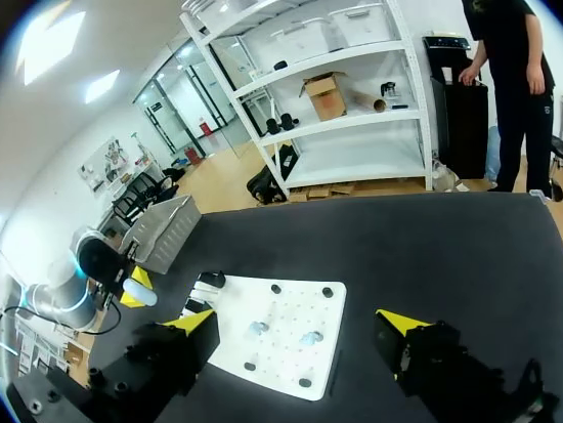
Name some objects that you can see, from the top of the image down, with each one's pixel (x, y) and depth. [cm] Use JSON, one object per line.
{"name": "cardboard box", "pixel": [323, 91], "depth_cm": 102.7}
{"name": "cardboard tube", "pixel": [363, 99], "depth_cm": 111.3}
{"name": "white metal shelf", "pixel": [355, 116], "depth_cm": 109.9}
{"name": "white metal shelf", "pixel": [380, 159], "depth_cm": 148.0}
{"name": "black backpack", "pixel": [262, 186], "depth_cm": 180.0}
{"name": "cardboard box", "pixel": [344, 188], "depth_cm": 158.2}
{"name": "cardboard box", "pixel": [323, 191], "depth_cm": 165.5}
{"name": "cardboard box", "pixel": [296, 196], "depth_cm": 174.8}
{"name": "gray plastic basket", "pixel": [161, 233], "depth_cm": 46.4}
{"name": "white perforated board", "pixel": [278, 335], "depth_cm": 27.0}

